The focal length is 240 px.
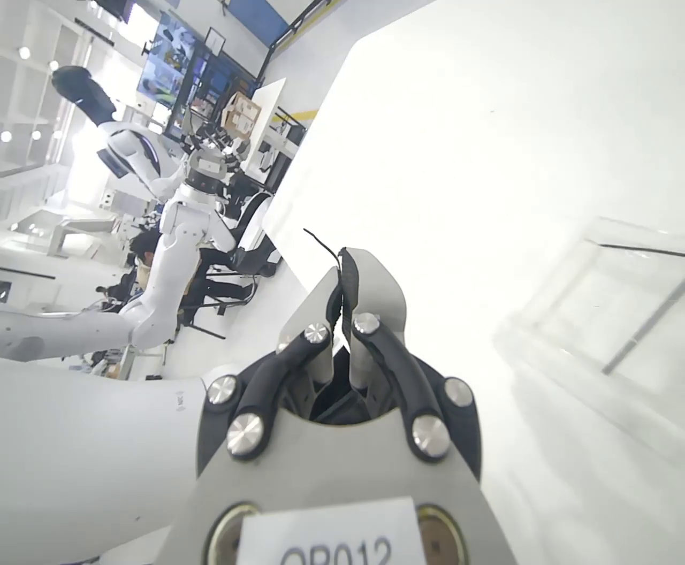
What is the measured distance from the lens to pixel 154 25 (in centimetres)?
312.5

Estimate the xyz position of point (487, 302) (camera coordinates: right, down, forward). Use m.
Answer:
(0.131, 0.038, 0.242)

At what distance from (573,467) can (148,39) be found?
5267 millimetres

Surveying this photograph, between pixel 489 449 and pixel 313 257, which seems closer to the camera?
pixel 489 449

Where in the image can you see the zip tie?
[317,240]

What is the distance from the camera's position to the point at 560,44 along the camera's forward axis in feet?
0.856

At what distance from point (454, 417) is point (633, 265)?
0.705 ft

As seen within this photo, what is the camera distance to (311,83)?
2.675 m

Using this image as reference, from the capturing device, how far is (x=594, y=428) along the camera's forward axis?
0.166 m

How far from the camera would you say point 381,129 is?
17.99 inches

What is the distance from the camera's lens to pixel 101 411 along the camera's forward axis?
0.330 m

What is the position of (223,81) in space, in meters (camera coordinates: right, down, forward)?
(-1.922, -2.605, 3.374)

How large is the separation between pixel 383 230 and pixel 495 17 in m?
0.335

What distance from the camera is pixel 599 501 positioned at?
154 mm

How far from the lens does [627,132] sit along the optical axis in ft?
0.658

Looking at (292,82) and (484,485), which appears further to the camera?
(292,82)

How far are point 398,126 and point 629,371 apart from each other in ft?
1.404

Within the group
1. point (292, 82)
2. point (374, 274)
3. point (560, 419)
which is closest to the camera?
point (374, 274)
